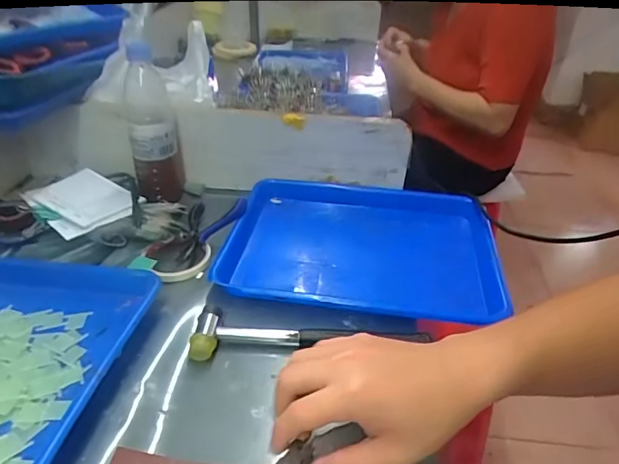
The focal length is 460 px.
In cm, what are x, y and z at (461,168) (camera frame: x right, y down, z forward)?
(32.1, -13.5, 97.6)

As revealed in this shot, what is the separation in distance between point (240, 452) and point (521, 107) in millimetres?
837

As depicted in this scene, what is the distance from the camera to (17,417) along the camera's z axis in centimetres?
38.8

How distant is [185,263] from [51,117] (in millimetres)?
326

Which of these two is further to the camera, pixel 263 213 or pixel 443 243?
pixel 263 213

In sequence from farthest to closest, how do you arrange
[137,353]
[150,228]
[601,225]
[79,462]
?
[601,225] > [150,228] > [137,353] > [79,462]

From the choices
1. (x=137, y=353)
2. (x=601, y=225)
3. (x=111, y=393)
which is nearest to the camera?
(x=111, y=393)

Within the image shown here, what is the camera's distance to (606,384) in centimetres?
36.9

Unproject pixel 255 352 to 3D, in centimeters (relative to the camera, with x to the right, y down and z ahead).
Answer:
(-5.6, 12.5, 47.8)

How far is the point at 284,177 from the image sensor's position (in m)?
0.696

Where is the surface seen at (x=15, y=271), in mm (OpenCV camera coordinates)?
(-336, 45, 526)

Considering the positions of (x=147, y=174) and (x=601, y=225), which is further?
(x=601, y=225)

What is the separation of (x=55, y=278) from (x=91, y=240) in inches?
2.54

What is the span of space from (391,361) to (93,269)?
36.8 centimetres

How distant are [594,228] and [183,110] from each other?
80.86 inches

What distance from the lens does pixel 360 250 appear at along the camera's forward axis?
24.18 inches

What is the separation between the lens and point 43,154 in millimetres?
712

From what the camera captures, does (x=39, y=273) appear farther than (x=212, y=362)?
Yes

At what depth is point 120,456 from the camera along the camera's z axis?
368 mm

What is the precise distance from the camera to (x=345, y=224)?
0.653 metres

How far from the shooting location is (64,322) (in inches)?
18.96

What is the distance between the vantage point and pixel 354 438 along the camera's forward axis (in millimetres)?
311

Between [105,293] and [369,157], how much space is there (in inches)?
15.05
